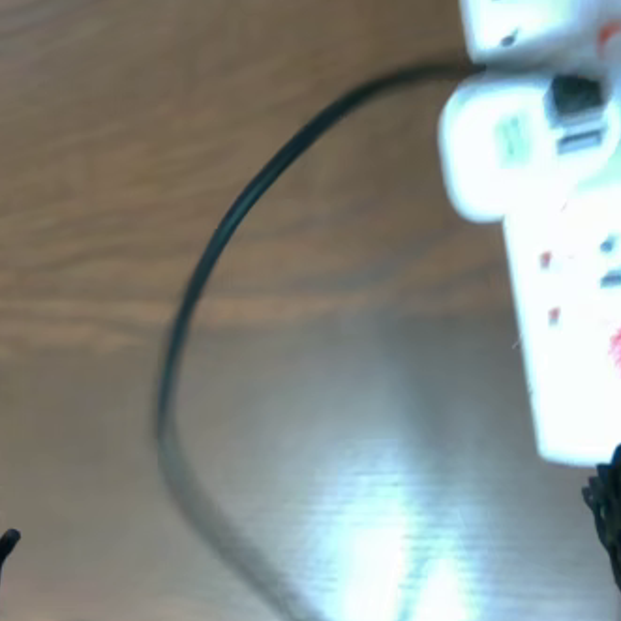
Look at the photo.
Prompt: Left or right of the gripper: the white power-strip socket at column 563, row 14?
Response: right

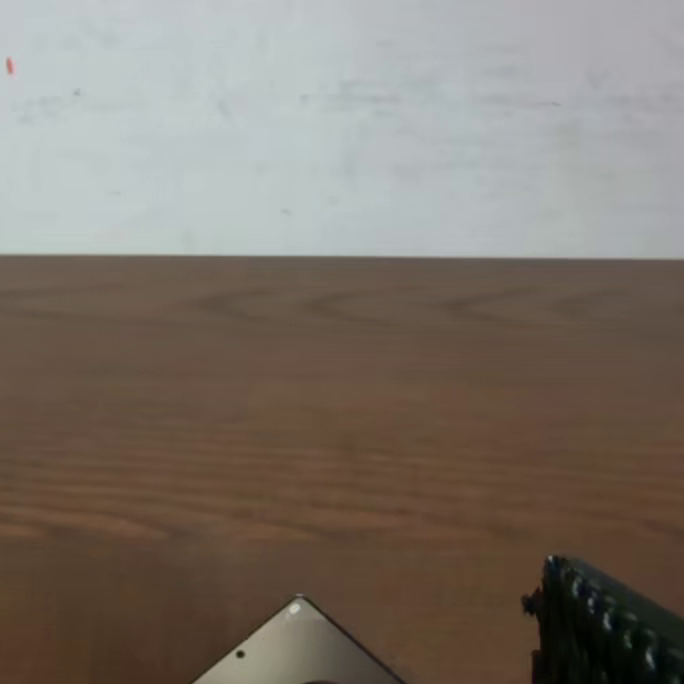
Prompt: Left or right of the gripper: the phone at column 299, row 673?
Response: right

